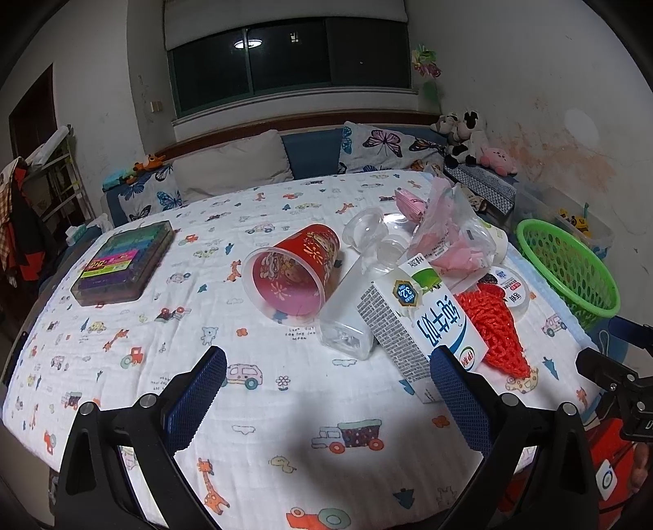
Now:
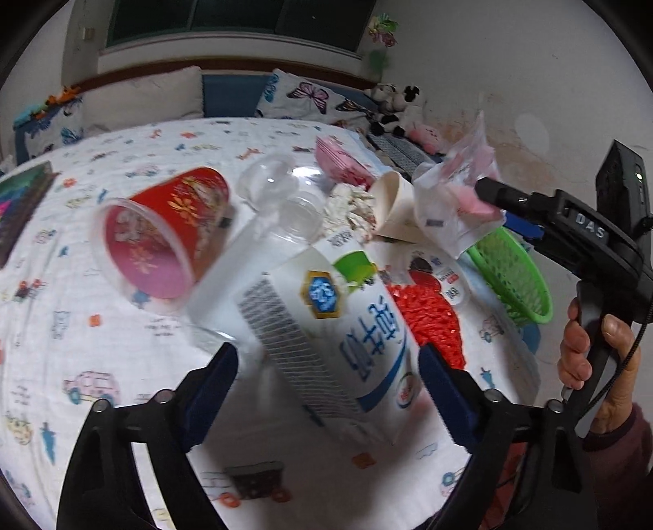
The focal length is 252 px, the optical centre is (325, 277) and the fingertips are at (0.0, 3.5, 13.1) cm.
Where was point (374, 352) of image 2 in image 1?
[441, 329]
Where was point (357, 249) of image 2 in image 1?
[427, 267]
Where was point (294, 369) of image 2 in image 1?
[392, 342]
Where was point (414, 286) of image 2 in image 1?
[475, 292]
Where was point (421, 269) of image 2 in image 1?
[488, 282]
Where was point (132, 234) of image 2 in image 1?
[271, 273]
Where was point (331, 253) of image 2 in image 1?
[410, 270]
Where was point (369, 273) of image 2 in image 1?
[437, 281]
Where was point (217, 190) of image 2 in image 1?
[331, 240]
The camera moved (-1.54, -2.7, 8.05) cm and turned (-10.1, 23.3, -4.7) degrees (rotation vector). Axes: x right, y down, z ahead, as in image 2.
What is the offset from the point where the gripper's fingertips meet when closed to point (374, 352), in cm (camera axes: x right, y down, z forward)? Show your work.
Same point in image 1: (441, 329)
Lens distortion: too large to triangulate
Depth by eye ≈ 11.9 cm
Right of the camera ≈ 2.4 cm
Down from the camera ≈ 3.7 cm
From the fingertips = (right, down, depth) - fingertips = (2.4, 3.7, 11.9) - (0.0, 3.5, 13.1) = (2.4, 0.2, -1.2) cm
Between the fingers? maybe
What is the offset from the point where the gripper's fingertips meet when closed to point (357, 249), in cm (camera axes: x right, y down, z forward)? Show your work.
Same point in image 1: (427, 267)
Lens distortion: too large to triangulate
Depth by eye ≈ 13.8 cm
Right of the camera = (x - centre x) * depth / focal length = (357 - 325) * 13.8 / 252 = 1.8 cm
Down from the camera = (y - centre y) * depth / focal length = (249 - 277) * 13.8 / 252 = -1.5 cm
From the fingertips = (right, down, depth) - fingertips = (1.8, -1.5, 13.8) - (0.0, 3.5, 13.1) = (1.8, -5.0, 0.7) cm
Between the fingers? no
